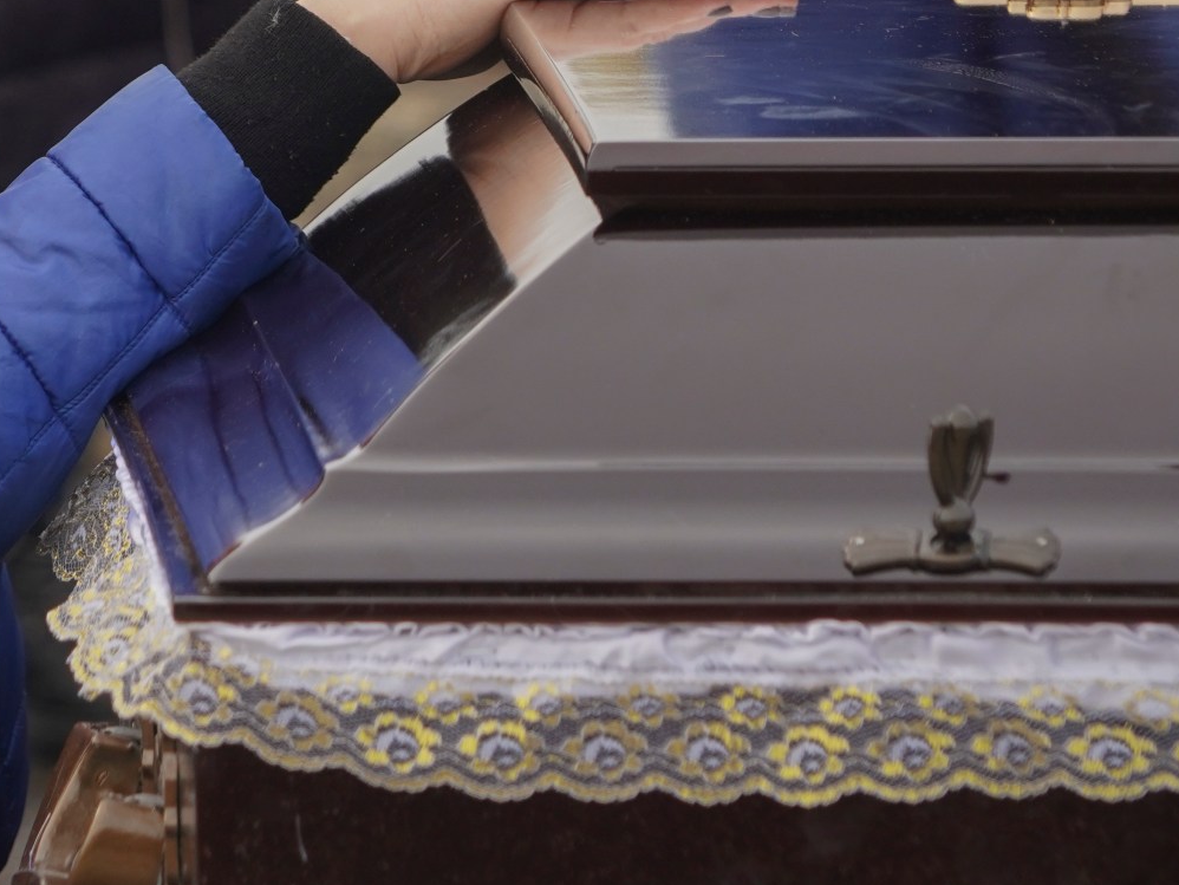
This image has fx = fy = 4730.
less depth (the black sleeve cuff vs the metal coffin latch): the metal coffin latch
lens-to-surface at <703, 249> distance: 1.7 m
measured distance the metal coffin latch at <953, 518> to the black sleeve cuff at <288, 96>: 0.4 m
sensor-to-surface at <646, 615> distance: 1.7 m
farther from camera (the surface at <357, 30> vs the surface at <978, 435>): the surface at <357, 30>
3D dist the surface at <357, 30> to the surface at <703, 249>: 0.3 m
